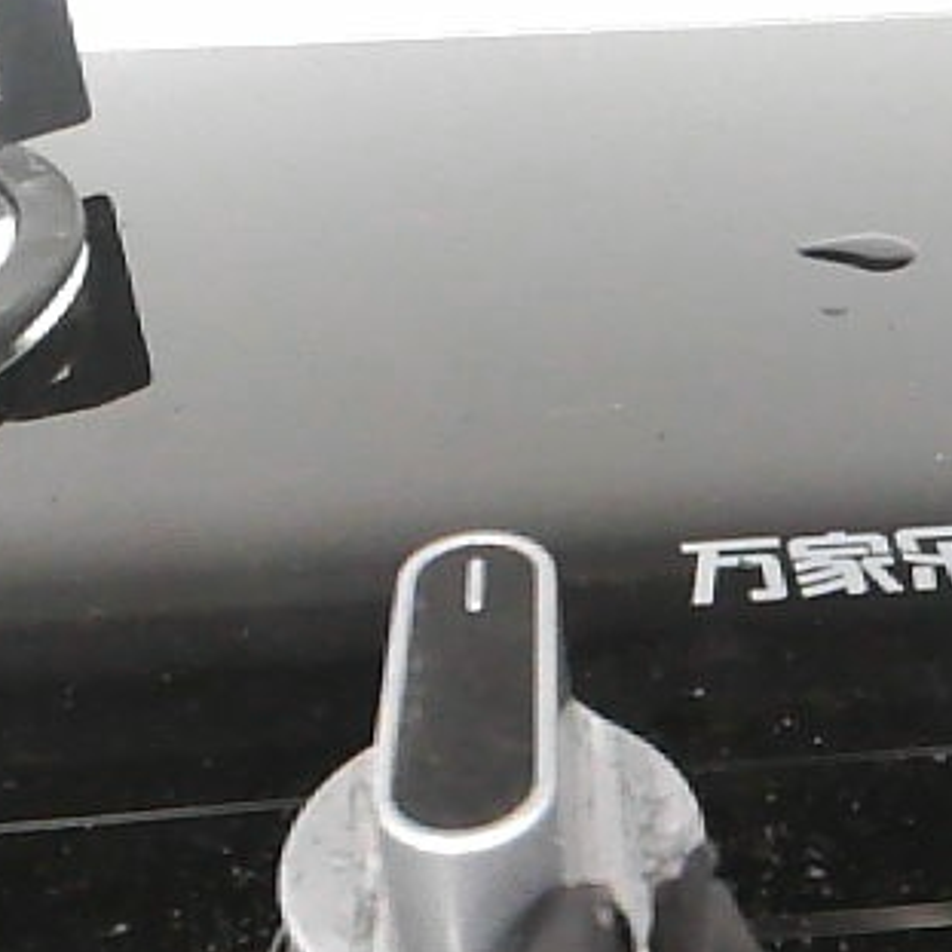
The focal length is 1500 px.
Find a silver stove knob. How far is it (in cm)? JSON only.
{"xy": [494, 794], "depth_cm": 12.8}
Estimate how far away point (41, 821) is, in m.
0.18
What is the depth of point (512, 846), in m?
0.12
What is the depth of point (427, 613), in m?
0.15
